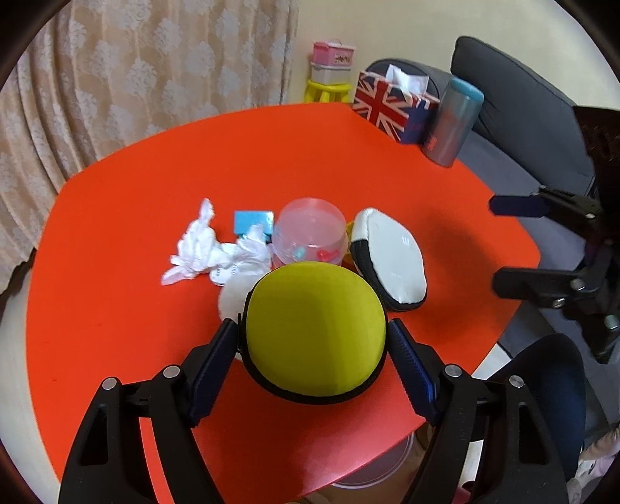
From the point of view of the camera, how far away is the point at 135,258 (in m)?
0.185

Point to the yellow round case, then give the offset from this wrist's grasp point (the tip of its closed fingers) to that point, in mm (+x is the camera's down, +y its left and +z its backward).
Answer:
[316, 330], offset (-5, -2, 27)

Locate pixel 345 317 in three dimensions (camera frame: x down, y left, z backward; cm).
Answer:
(2.6, -1.5, -10.8)

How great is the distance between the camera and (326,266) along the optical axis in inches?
4.84

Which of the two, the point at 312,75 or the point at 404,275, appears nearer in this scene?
the point at 404,275

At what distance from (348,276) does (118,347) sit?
190 millimetres

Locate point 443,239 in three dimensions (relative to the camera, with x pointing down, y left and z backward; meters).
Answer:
(-0.026, -0.151, -0.246)

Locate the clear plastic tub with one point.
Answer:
(310,233)

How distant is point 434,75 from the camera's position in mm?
393

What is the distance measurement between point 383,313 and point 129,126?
1137 mm

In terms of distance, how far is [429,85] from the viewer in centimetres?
38.0

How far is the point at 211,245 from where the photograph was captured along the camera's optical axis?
6.48 inches

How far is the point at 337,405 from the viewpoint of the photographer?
0.143 meters

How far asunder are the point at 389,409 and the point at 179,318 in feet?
0.570

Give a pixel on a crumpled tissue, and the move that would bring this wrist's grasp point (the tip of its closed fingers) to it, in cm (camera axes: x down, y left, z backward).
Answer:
(250, 254), offset (-4.0, 4.4, -3.5)

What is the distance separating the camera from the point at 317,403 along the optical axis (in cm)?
9.3

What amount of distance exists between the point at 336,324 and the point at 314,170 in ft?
0.753

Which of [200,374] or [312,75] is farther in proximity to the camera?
[312,75]

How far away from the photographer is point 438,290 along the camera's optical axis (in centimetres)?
20.6

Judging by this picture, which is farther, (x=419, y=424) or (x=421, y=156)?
(x=421, y=156)
